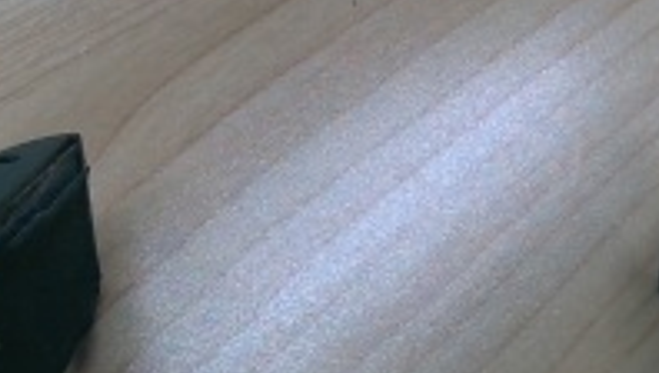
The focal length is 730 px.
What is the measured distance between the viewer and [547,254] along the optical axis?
10.6 centimetres

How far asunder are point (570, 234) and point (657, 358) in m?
0.021

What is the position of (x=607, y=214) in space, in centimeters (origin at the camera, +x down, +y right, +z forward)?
(0.4, 4.2, 10.9)

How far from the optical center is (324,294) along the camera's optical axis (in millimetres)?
103

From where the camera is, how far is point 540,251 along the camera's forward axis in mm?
106

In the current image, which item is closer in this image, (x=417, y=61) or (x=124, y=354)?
(x=124, y=354)

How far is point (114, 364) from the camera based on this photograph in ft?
0.322

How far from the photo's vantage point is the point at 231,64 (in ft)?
0.389

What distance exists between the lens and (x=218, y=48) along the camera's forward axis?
120mm

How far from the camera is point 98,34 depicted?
121mm

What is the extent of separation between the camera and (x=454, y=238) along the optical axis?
107mm

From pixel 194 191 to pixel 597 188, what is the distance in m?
0.061

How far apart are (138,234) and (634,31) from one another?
8.9 cm

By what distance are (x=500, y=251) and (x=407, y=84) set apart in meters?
0.031

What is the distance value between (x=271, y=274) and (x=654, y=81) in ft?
0.232

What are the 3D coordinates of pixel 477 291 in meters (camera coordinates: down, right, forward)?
(0.015, 0.021, 0.103)

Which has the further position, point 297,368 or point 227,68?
point 227,68

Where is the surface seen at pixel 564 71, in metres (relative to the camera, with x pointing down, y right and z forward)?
(-0.019, 0.039, 0.119)

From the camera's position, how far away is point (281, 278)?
4.08 inches

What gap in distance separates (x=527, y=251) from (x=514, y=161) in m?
0.015
